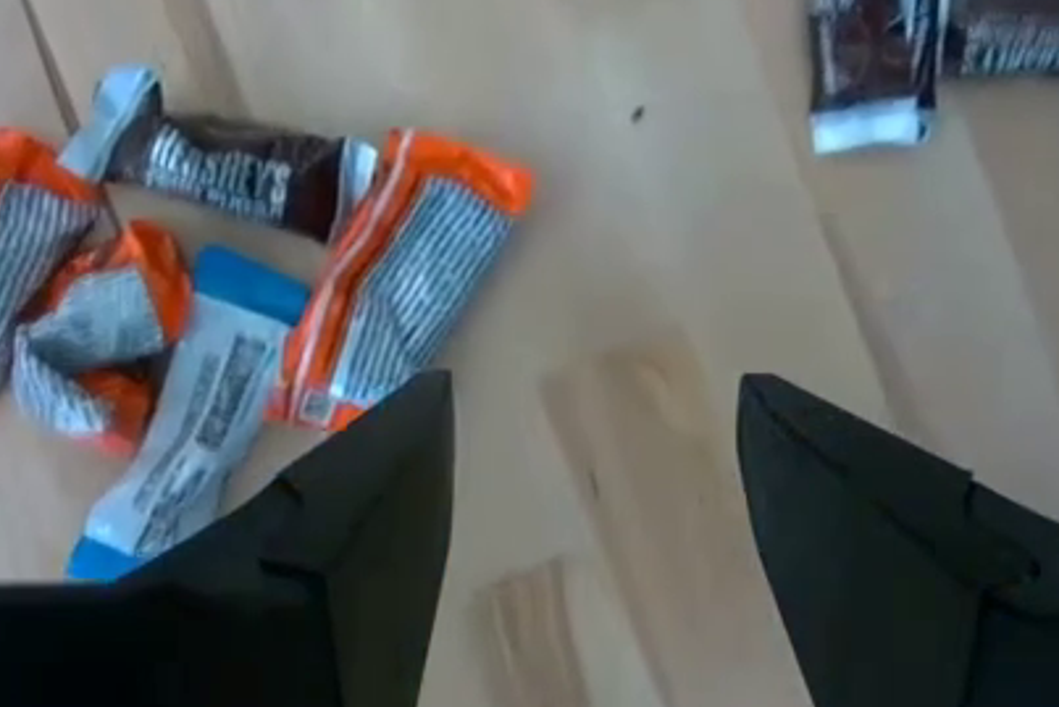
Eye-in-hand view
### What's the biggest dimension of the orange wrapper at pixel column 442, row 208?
81 mm

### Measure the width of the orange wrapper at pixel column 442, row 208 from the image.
35 mm

